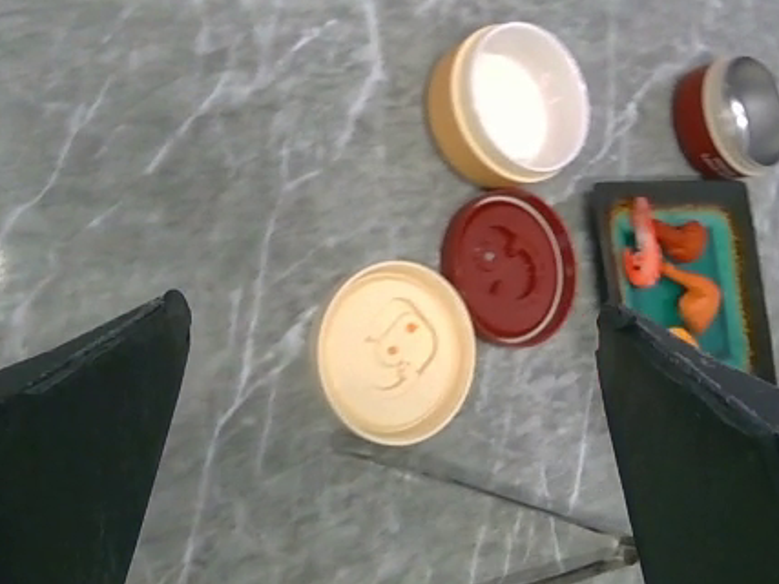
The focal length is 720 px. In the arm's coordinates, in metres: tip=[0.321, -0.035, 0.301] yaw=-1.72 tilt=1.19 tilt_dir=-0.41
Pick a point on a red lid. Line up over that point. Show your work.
Red lid: at (508, 258)
Going straight down, the gripper lands at: (122, 362)
Error right in the picture ≈ 0.264 m
Error up in the picture ≈ 0.087 m
Picture right, in the arm's axes = (cos(yaw), sin(yaw)) = (cos(-1.72), sin(-1.72)) = (-0.149, -0.989)
Picture up, in the arm's axes = (-sin(yaw), cos(yaw)) = (0.989, -0.149)
Move = error right × picture right + error up × picture up = 0.264 × (-0.149, -0.989) + 0.087 × (0.989, -0.149) = (0.047, -0.274) m
Goal = tip + move = (0.321, -0.035) + (0.047, -0.274) = (0.368, -0.309) m
Length of the move = √(0.047² + (-0.274)²) = 0.278 m
Already lined up (within 0.02 m)? 0.278 ≥ 0.02, so no
